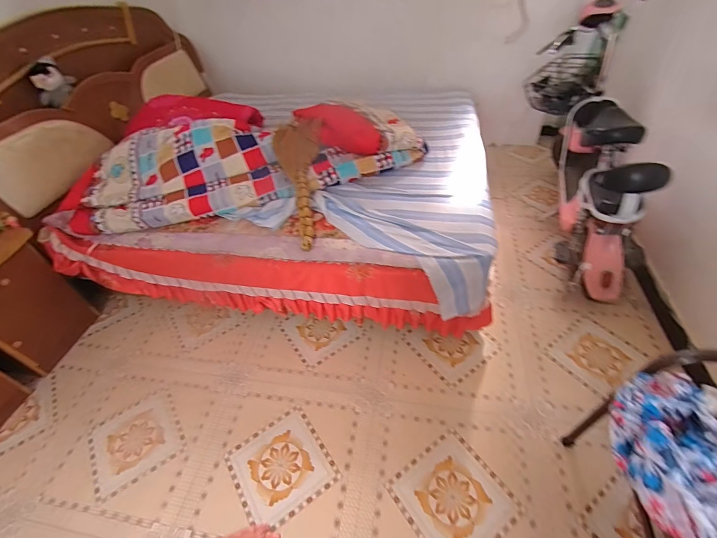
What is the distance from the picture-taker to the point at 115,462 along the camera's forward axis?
47.68 inches

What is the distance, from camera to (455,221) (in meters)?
1.333

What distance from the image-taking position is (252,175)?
152.6cm

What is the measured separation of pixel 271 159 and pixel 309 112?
1.251 ft

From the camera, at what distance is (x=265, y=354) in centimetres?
148.9

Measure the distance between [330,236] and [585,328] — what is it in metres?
1.148

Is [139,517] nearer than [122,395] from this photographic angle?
Yes

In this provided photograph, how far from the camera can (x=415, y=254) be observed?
1240mm

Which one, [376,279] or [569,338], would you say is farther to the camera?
[569,338]

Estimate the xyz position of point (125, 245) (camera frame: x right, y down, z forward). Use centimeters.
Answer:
(-98.0, -9.8, 145.5)

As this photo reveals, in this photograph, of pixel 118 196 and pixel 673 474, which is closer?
pixel 673 474

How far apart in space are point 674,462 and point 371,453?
825mm

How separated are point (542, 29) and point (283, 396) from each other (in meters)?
2.443

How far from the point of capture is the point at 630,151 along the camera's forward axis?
1.695m

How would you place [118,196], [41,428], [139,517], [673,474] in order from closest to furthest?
[673,474] < [139,517] < [41,428] < [118,196]

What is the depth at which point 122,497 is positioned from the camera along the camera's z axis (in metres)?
1.145

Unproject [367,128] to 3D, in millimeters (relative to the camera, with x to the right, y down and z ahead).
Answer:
(42, -648, 1597)

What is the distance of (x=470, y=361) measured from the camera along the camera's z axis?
1.410 metres

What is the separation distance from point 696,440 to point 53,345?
2133 millimetres

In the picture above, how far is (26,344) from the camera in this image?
4.457 ft

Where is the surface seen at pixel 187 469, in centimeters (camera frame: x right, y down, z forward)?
(-58.8, 69.0, 118.7)

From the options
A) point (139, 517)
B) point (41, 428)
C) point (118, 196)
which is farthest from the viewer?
point (118, 196)

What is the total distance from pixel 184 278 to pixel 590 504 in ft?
5.377
